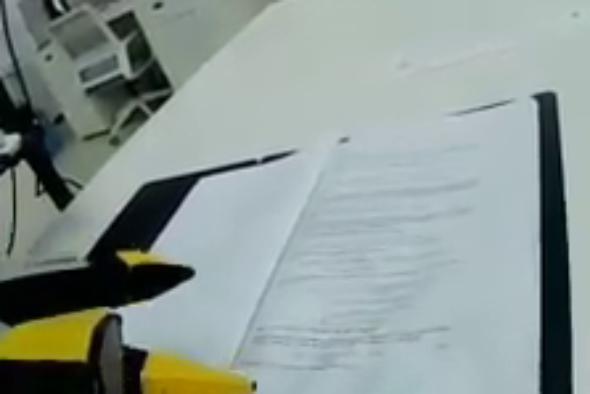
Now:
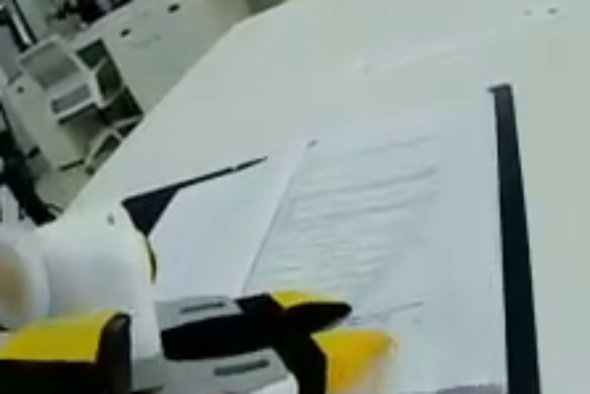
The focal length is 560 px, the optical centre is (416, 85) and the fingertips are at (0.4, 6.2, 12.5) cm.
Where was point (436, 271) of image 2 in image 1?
[468, 292]
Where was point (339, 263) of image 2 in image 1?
[365, 274]
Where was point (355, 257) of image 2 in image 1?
[383, 270]
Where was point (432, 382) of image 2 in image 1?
out of view
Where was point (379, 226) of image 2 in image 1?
[410, 237]
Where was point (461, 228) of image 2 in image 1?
[497, 247]
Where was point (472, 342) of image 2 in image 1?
[502, 374]
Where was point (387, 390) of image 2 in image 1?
out of view
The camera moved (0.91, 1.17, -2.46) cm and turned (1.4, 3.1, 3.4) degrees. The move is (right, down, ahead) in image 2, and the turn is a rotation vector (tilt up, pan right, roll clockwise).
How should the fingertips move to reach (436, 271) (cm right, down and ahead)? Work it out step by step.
Same point in image 1: (468, 292)
Lens distortion: too large to triangulate
Estimated depth ≈ 31.7 cm
Right of the camera ≈ 1.2 cm
Down from the camera ≈ 11.0 cm
From the fingertips = (right, down, depth) - fingertips = (1.2, 11.0, 31.7) - (0.4, 6.2, 12.5) = (0.8, 4.8, 19.2) cm
Would closing now pinch that exact spot? no
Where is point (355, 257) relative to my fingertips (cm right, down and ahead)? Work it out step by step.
Same point in image 1: (383, 270)
Lens distortion: small
Without the rotation = (383, 270) rotated by (-1.4, -3.1, -3.4) degrees = (364, 289)
Shift in y = 289 - 257 = 32 px
Pixels from centre = 289 - 85 = 204 px
Depth = (focal length · move down - pixels from centre · move ahead) / shift = (560 · 1.17 - 204 · (-2.46)) / 32 = (655.2 - (-501.84)) / 32 = 1157.04 / 32 = 36.2 cm
Right of the camera ≈ -4.1 cm
Down from the camera ≈ 11.6 cm
From the fingertips = (right, down, depth) - fingertips = (-4.1, 11.6, 36.2) - (0.4, 6.2, 12.5) = (-4.5, 5.4, 23.7) cm
Would closing now pinch that exact spot? no
